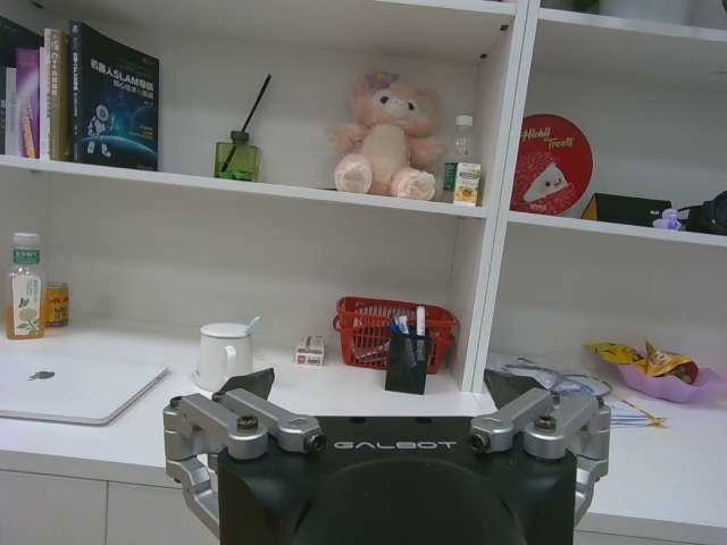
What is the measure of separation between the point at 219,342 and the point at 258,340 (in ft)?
1.025

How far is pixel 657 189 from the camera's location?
1.013 m

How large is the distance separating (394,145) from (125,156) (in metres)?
0.559

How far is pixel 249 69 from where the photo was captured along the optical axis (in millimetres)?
982

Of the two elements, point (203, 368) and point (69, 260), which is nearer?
point (203, 368)

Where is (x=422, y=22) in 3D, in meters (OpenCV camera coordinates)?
(0.116, -0.463, 0.804)

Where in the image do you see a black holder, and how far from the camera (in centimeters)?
[406, 352], 78.7 centimeters

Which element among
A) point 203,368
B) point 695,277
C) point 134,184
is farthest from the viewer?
point 695,277

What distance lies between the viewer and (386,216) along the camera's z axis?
1024 mm

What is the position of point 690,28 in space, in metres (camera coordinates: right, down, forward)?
(0.562, -0.419, 0.748)

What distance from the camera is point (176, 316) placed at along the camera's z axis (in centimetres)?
106.3

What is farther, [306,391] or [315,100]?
[315,100]

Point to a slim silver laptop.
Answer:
(68,387)

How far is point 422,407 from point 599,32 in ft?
2.339

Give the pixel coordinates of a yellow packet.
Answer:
(636, 360)

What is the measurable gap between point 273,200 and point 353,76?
0.347m

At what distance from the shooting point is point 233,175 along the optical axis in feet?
2.673

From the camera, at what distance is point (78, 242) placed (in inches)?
41.03

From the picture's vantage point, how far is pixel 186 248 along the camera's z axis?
104.1 cm

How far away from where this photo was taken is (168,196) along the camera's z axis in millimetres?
1026
